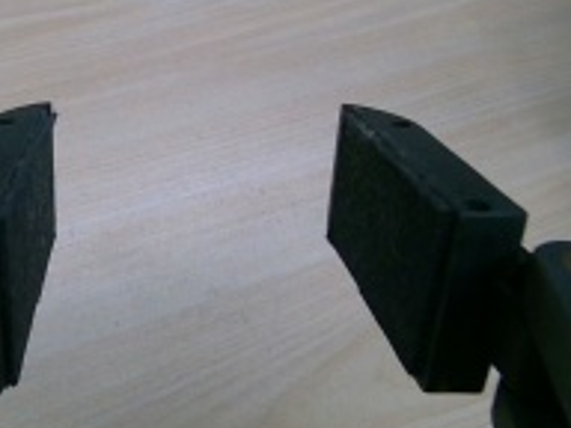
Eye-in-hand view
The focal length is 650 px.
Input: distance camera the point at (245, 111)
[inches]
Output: 8.8 in
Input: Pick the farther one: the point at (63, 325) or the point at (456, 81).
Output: the point at (456, 81)
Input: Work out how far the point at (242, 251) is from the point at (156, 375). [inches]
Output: 1.8 in
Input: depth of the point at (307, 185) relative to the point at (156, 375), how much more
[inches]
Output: 1.8 in
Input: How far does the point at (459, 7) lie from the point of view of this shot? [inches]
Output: 11.3 in
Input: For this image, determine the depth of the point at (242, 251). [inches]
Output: 7.7 in
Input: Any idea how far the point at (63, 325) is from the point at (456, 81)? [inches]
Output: 6.9 in
